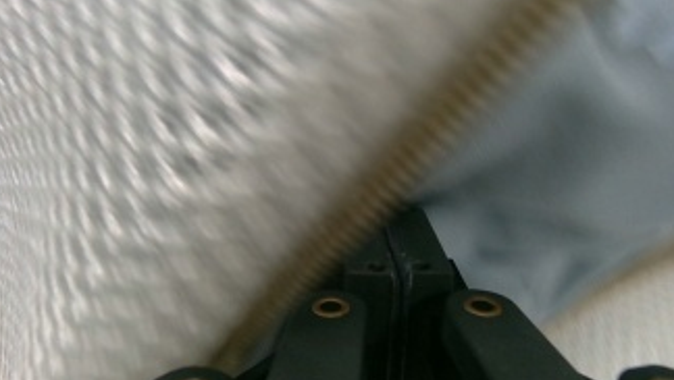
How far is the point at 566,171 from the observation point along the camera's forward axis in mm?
124

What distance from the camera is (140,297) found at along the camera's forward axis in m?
0.080

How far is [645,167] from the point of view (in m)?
0.130

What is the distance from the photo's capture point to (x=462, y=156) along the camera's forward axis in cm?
11.7

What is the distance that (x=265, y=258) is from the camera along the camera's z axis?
8.2cm

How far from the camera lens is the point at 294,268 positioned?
0.282 ft

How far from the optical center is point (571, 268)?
0.115m

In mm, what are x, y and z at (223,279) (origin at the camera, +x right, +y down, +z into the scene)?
(-20, 16, 80)

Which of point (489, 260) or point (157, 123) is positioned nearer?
point (157, 123)

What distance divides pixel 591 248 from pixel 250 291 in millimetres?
88

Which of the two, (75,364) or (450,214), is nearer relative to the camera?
(75,364)

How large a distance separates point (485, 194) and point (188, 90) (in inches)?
3.11

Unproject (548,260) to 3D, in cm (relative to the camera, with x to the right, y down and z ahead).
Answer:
(5.4, 1.8, 11.5)

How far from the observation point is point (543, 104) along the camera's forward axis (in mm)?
129

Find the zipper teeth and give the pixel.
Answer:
(471, 90)

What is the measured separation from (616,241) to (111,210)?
0.120 m

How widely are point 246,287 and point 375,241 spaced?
27 millimetres

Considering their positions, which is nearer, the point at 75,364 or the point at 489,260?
the point at 75,364
